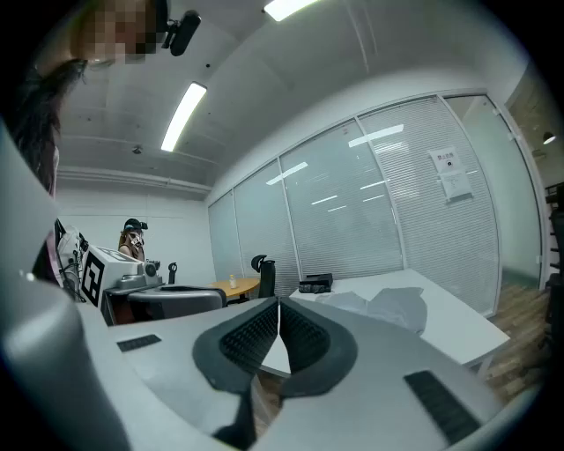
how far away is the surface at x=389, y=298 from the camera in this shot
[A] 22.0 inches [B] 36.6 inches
[A] 22.0 inches
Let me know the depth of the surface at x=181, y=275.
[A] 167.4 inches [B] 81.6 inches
[B] 81.6 inches
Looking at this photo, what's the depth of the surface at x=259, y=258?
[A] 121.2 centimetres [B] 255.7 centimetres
[A] 121.2 centimetres
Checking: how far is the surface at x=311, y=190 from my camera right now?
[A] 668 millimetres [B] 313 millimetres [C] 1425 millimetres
[C] 1425 millimetres
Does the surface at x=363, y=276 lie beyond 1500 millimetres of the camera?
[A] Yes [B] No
[B] No
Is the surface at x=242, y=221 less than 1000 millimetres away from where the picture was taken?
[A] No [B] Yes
[A] No
